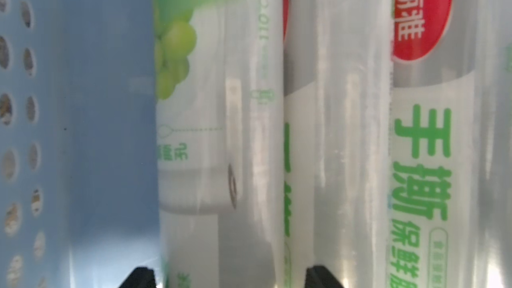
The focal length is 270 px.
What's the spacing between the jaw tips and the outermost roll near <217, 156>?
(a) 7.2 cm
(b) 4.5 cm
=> b
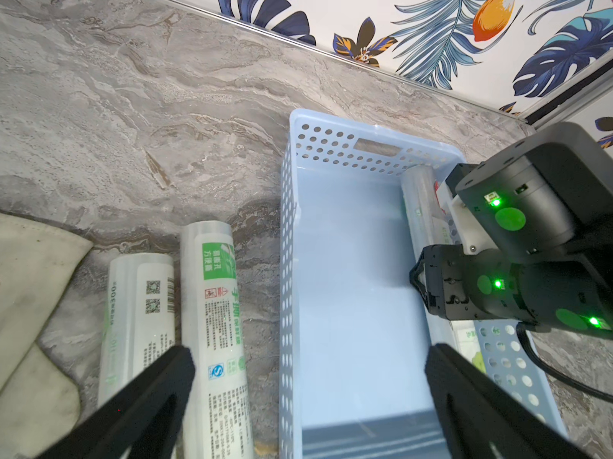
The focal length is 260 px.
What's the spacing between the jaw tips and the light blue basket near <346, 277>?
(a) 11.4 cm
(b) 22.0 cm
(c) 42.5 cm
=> b
